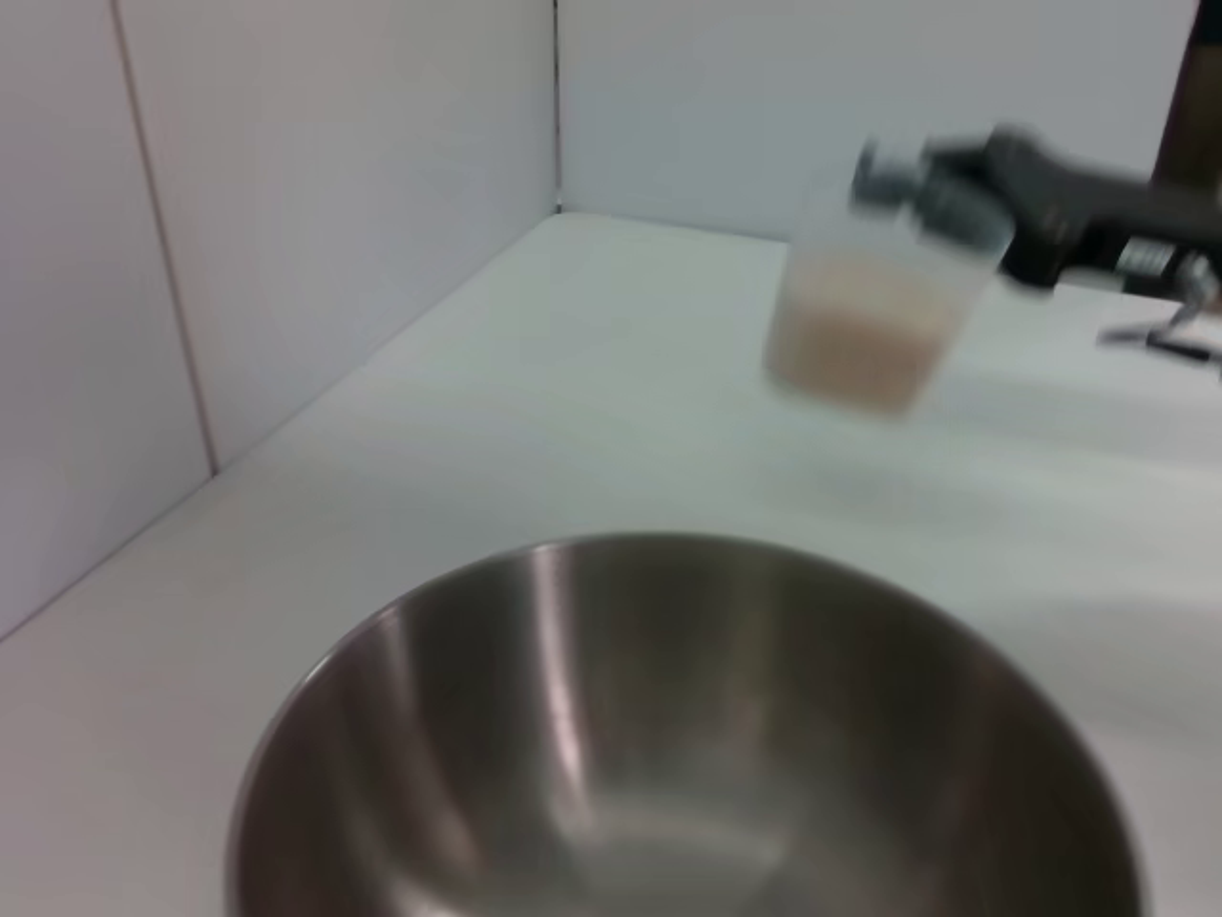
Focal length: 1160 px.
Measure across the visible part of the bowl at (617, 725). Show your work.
Physical span ≈ 21.1 cm
Edges: (270, 725), (1068, 725)
Span in the image = 1068 - 270 = 798 px
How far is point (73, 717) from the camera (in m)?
0.437
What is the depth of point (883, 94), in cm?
74.3
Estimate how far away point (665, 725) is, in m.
0.392
